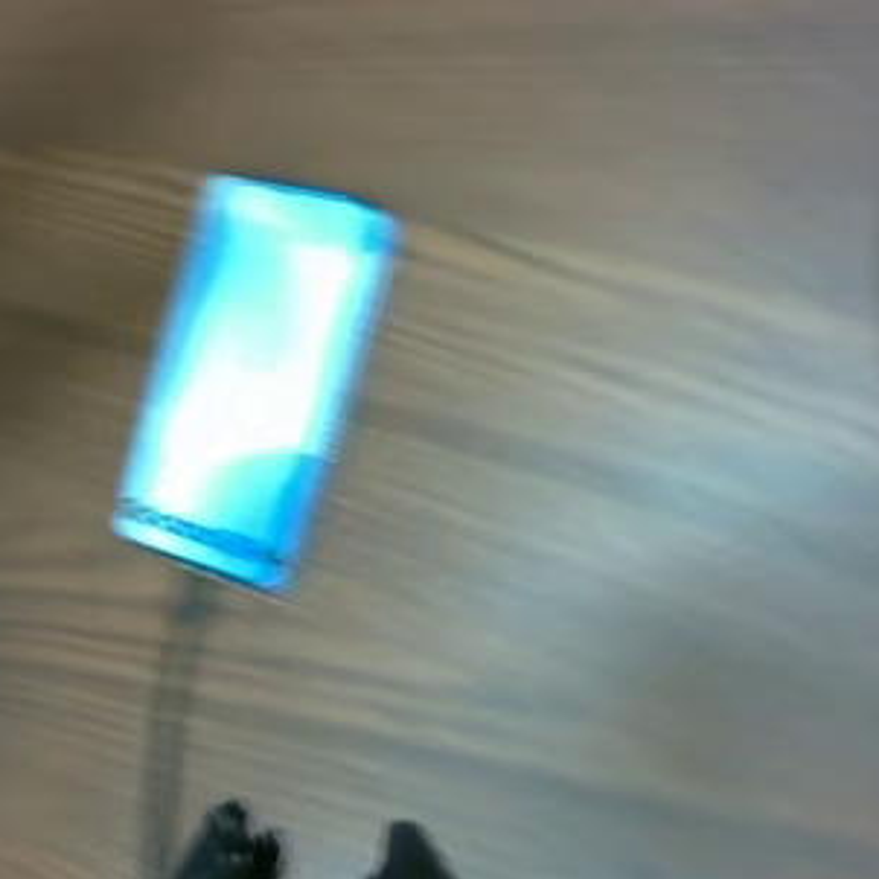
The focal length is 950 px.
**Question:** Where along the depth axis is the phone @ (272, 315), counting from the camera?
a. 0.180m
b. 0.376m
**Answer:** b. 0.376m

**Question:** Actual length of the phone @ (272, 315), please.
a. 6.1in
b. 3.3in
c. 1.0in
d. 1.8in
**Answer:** a. 6.1in

